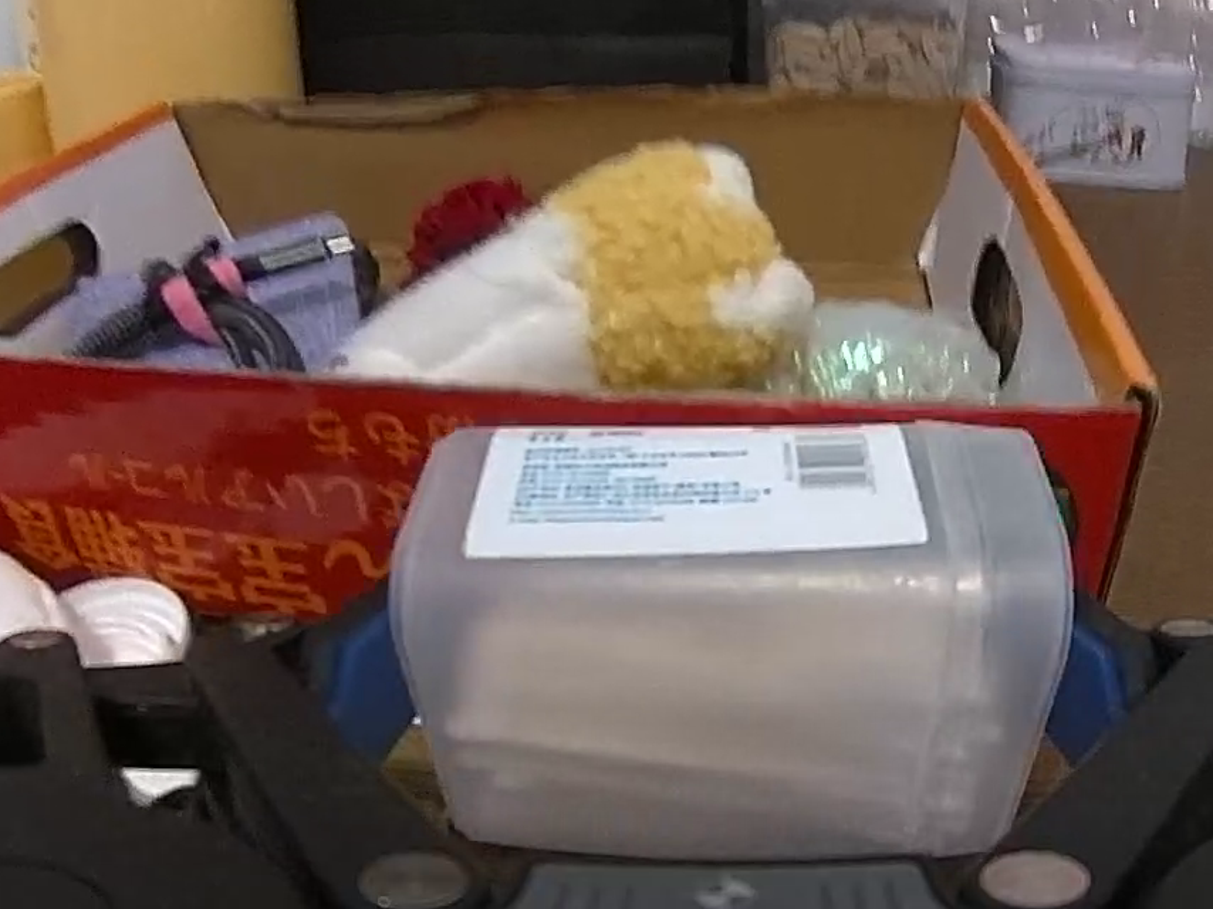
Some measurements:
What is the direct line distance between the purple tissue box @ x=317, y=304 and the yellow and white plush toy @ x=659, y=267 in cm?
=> roughly 12.1cm
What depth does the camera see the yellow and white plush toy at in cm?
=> 21.2cm from the camera.
